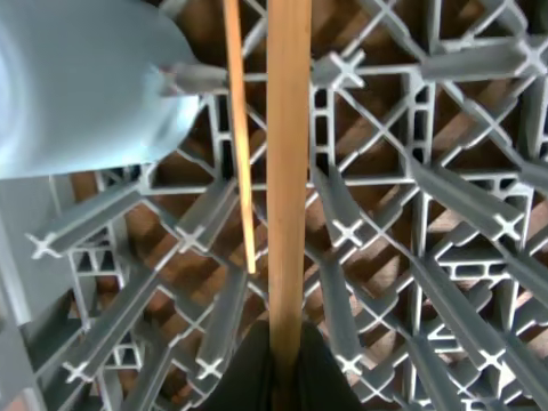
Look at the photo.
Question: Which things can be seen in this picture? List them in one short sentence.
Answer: There is a grey plastic rack with prongs, a pale blue cup-like item, a wooden stick, a thinner wooden stick and dark gripper fingers.

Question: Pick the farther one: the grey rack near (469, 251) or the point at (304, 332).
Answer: The grey rack near (469, 251)

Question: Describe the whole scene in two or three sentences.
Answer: A grey plastic rack with a lattice base and rows of upright prongs fills most of the view, with a brown surface showing through the gaps. A pale blue, rounded item sits in the upper left, and a thin wooden stick lies near it. Dark gripper fingers at the bottom edge hold a thicker wooden stick that runs up the middle.

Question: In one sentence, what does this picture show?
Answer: It shows a close view down into a grey pronged rack, with a wooden stick held by a dark gripper in front of it.

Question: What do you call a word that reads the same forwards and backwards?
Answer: A palindrome

